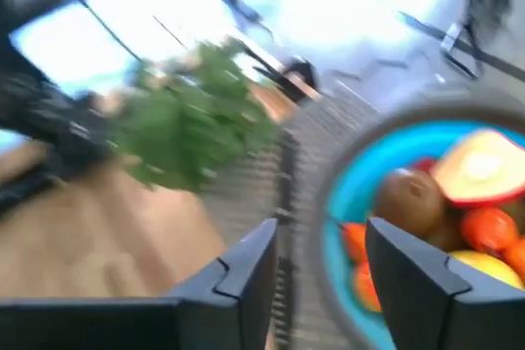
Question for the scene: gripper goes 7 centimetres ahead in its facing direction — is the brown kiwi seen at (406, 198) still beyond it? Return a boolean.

True

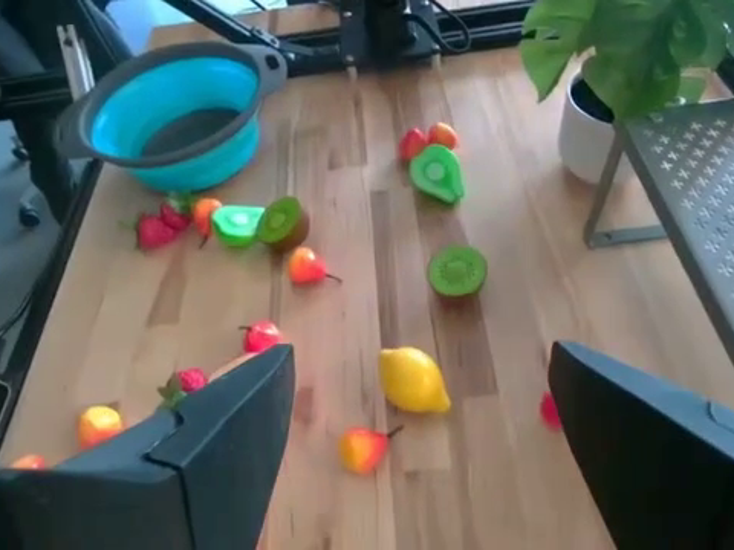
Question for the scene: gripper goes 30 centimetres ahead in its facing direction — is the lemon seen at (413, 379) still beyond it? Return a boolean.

False

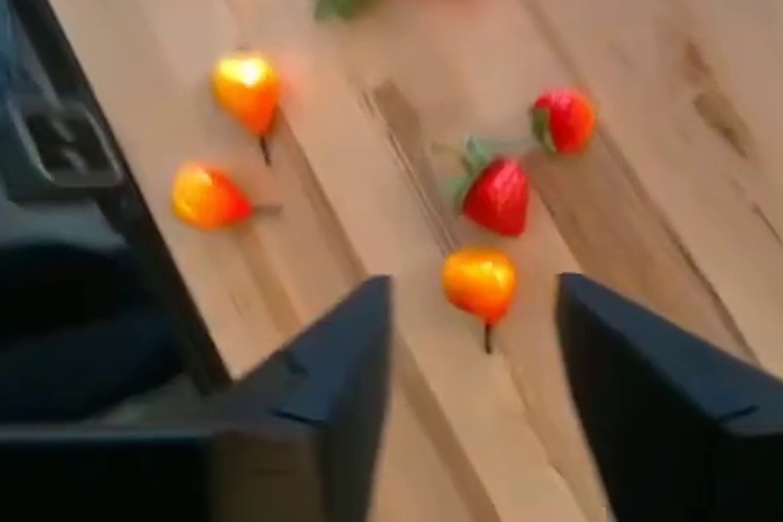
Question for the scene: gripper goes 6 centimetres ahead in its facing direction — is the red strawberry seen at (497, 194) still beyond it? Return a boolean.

True

